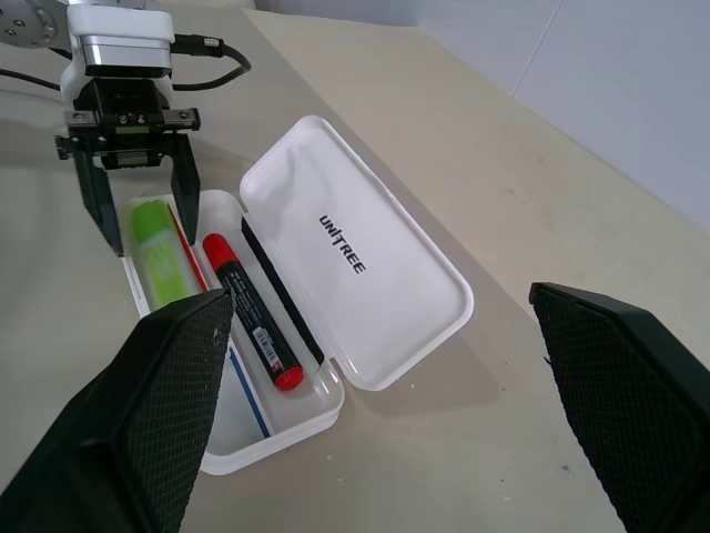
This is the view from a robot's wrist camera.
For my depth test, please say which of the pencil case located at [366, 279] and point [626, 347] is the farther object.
The pencil case located at [366, 279].
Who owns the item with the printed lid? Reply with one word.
Unknown
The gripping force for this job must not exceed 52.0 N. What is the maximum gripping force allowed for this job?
The maximum gripping force allowed is 52.0 N.
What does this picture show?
A robot gripper reaches over an open white case holding a green item, a black and red marker and some thin sticks or pens, with another gripper's black fingers in the foreground.
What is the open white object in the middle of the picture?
A pencil case
